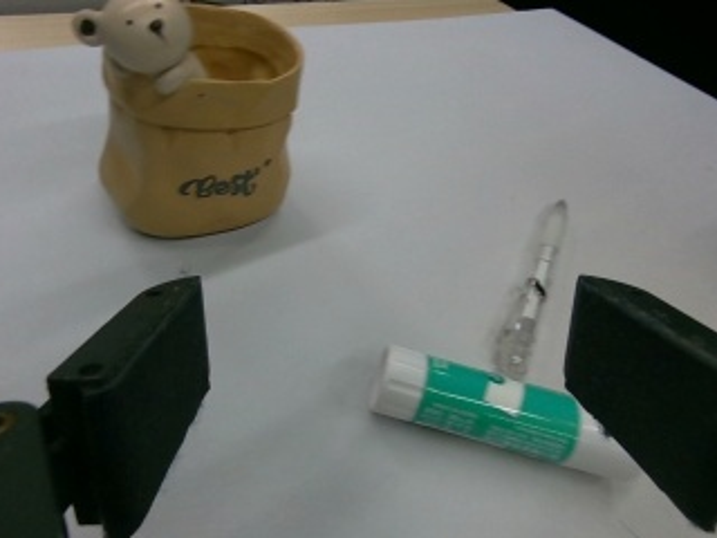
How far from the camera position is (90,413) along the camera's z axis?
2.39 inches

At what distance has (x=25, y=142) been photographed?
0.240 metres

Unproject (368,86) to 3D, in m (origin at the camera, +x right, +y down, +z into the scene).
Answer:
(0.007, -0.135, 0.360)

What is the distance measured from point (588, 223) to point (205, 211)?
22.7 cm

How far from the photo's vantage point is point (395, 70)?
15.23 inches

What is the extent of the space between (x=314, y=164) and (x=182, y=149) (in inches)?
4.21

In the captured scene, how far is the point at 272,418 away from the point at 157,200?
99 mm

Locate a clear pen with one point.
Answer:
[534,288]

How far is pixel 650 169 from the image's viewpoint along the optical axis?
1.209 ft

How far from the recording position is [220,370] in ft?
0.589

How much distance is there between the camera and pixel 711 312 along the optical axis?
26.8 cm

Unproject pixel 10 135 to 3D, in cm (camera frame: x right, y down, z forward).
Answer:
(-17.6, -6.7, 24.1)

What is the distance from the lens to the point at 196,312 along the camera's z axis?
89 millimetres

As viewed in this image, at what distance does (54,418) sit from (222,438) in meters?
0.107

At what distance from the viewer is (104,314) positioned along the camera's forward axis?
0.605 ft

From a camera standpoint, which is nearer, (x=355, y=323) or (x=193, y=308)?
(x=193, y=308)

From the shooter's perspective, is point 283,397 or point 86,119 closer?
point 283,397

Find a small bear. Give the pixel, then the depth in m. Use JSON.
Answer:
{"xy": [146, 36], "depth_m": 0.148}

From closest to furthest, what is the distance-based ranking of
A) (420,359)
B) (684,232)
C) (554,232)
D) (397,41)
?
(420,359)
(554,232)
(684,232)
(397,41)
